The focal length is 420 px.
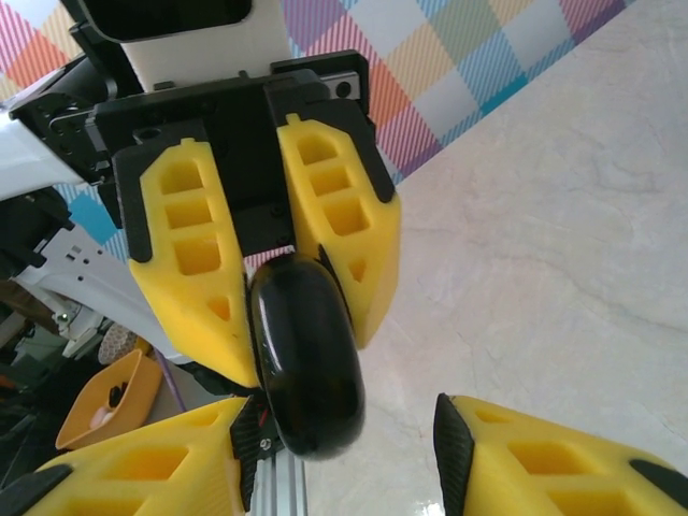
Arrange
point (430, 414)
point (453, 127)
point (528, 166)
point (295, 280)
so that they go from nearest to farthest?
point (295, 280), point (430, 414), point (528, 166), point (453, 127)

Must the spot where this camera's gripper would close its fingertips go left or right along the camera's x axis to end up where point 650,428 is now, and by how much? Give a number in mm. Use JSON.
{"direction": "right", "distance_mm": 221}

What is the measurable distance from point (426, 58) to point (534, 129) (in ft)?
0.703

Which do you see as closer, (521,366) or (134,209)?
(134,209)

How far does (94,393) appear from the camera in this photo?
2.987 ft

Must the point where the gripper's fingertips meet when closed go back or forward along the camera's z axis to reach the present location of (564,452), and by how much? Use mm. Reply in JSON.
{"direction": "back", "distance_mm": 25}

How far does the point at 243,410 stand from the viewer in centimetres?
8.2

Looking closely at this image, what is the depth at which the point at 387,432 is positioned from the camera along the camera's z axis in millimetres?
439

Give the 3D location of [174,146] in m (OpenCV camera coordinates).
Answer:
(-0.046, -0.031, 0.117)

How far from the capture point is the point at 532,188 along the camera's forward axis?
0.514m

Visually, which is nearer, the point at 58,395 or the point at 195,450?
the point at 195,450

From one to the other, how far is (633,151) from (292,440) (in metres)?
0.514

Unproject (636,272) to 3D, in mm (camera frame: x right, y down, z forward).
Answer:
(264, 12, 371)

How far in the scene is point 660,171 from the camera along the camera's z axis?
1.362 ft

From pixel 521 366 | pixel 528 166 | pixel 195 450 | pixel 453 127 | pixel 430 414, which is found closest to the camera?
pixel 195 450

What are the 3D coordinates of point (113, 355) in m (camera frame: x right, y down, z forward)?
(-0.511, 0.217, 0.951)

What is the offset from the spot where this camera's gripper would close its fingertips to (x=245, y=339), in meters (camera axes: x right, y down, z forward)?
(-0.022, -0.017, 0.001)

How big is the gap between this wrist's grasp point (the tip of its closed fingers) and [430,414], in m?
0.358

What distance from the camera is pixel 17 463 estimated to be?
2674 mm

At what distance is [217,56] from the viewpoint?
0.455ft

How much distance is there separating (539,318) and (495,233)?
137 millimetres

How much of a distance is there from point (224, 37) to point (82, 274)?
415 mm

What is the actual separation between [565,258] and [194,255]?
41.7 centimetres

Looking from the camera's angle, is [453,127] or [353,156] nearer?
[353,156]

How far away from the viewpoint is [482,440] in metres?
0.068

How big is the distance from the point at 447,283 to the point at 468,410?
1.461 ft

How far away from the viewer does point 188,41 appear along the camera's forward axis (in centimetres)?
13.3
